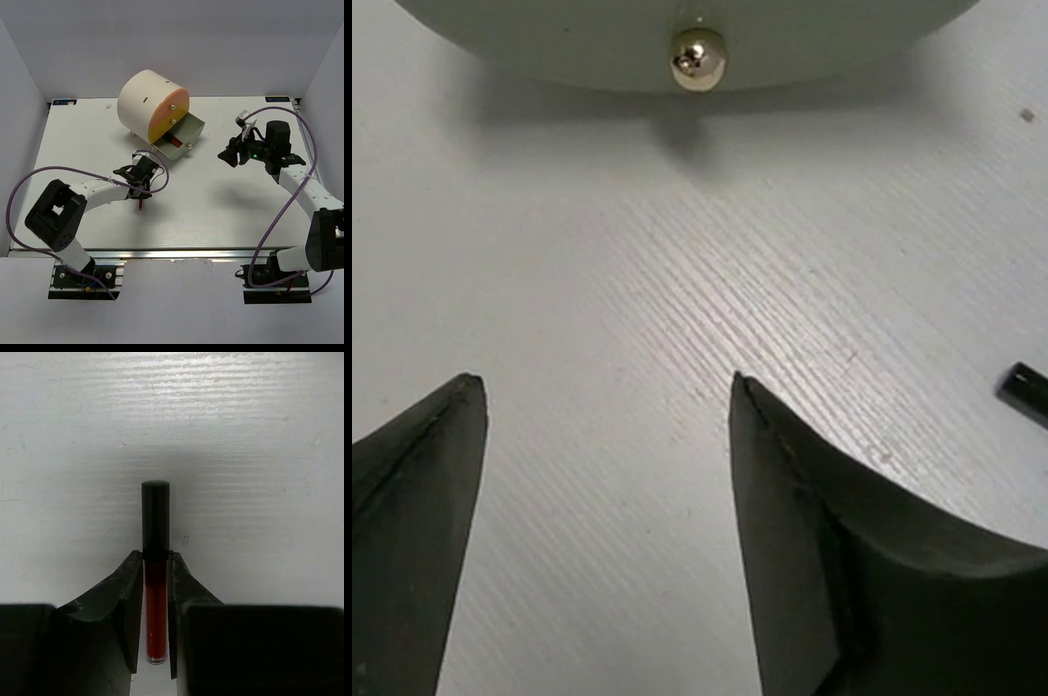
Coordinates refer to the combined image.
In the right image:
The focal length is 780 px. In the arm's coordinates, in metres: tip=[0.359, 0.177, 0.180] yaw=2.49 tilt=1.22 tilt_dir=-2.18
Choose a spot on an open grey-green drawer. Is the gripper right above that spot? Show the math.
Open grey-green drawer: at (857, 1)
Spot straight below the gripper: (671, 487)
Gap right in the image ≈ 0.071 m
Gap up in the image ≈ 0.154 m
Image right, in the arm's axes = (cos(yaw), sin(yaw)) = (cos(2.49), sin(2.49)) = (-0.795, 0.606)
Image up, in the arm's axes = (-sin(yaw), cos(yaw)) = (-0.606, -0.795)
Move = gap right × image right + gap up × image up = 0.071 × (-0.795, 0.606) + 0.154 × (-0.606, -0.795) = (-0.150, -0.079) m
Goal = tip + move = (0.359, 0.177) + (-0.150, -0.079) = (0.209, 0.098) m
Length of the move = √((-0.150)² + (-0.079)²) = 0.170 m
Lined up (within 0.02 m)? 0.170 ≥ 0.02, so no
